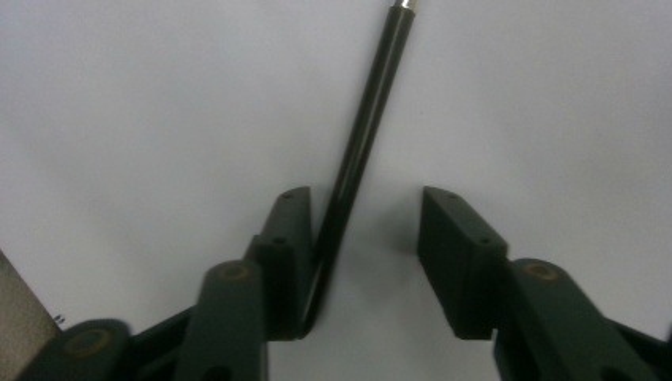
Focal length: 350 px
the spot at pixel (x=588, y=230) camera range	10.8 cm
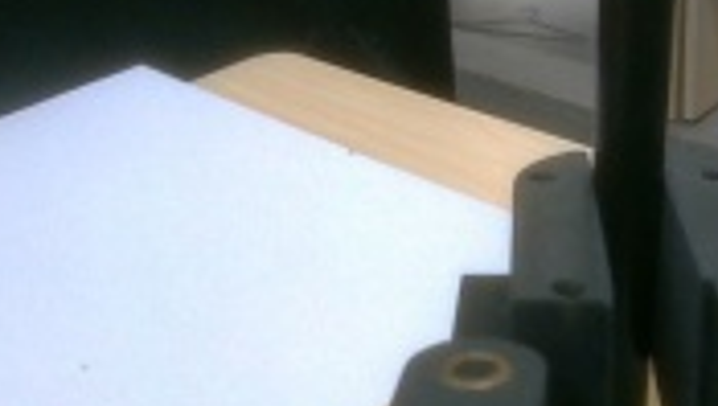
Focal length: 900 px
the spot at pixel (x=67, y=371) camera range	34.0 cm
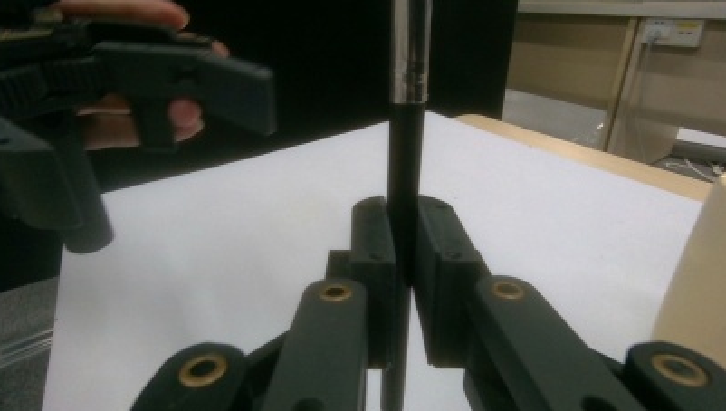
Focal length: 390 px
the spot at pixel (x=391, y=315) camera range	7.4 cm
